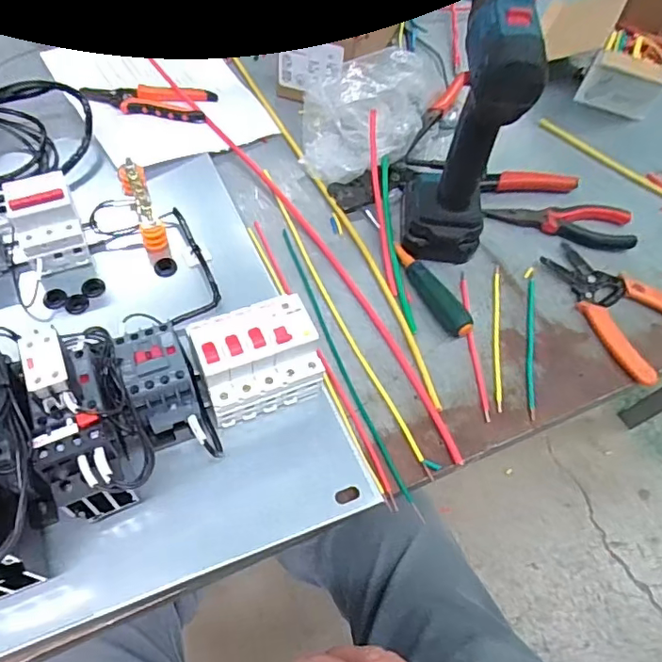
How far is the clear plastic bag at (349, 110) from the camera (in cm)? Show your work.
Edges: (302, 146), (439, 80)
Physical span across the view ≈ 16.7 cm
Span in pixels = √((439 - 302)² + (146 - 80)²) = 152 px
Focal length ≈ 530 px
Distance from the camera = focal length · physical span / span in pixels = 530 · 16.7 / 152 = 58.2 cm
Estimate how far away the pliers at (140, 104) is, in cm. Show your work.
Edges: (79, 90), (218, 99)
Physical span across the view ≈ 17.1 cm
Span in pixels = √((218 - 79)² + (99 - 90)²) = 139 px
Distance from the camera = focal length · physical span / span in pixels = 530 · 17.1 / 139 = 65.2 cm
